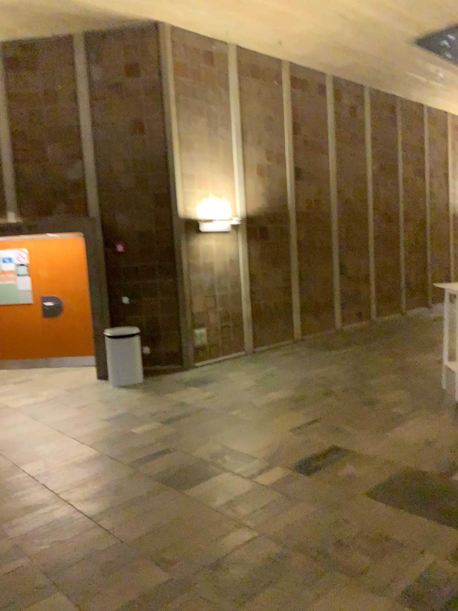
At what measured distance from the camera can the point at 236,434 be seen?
4.50m

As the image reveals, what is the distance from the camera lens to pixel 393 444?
4.04 meters

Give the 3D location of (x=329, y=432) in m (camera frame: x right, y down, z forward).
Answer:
(0.88, 1.16, 4.43)

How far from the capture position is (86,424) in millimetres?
4855

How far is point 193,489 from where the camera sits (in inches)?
138

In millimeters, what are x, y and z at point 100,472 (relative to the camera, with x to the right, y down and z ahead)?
(-972, 1321, 3852)

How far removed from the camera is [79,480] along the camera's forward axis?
3754 millimetres

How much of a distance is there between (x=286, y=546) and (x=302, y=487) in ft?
2.30

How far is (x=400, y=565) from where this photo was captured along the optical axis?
8.39 ft

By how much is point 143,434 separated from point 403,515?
2.39 meters

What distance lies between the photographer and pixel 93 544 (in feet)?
9.63

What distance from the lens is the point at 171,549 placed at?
284 cm

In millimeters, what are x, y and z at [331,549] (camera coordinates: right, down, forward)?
(559, 1349, 2734)

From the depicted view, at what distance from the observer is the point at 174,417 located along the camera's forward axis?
16.4 feet

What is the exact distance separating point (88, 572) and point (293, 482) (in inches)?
58.0
